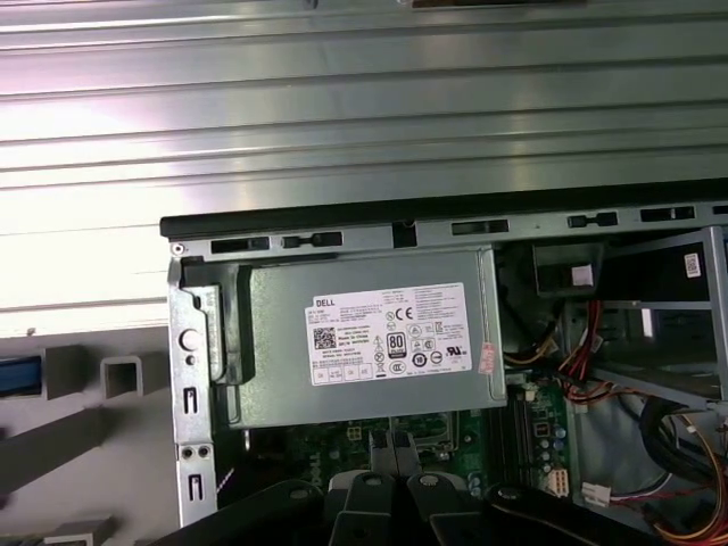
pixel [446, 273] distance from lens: 8.6 inches
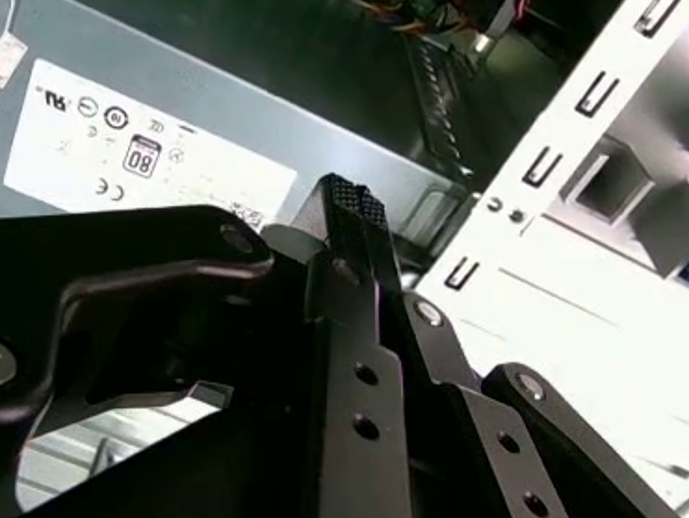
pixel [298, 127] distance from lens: 8.0 inches
